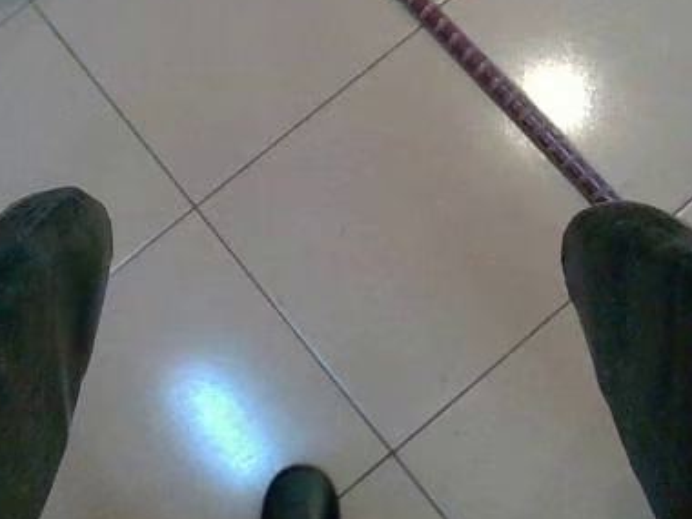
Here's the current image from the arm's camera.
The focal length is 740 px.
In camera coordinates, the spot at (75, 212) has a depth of 89mm.
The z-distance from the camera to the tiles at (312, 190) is 713mm.
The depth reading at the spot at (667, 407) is 82mm.
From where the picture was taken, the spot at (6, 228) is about 79mm away.
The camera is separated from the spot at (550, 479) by 671mm.
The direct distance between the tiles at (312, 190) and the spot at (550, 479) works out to 337mm.
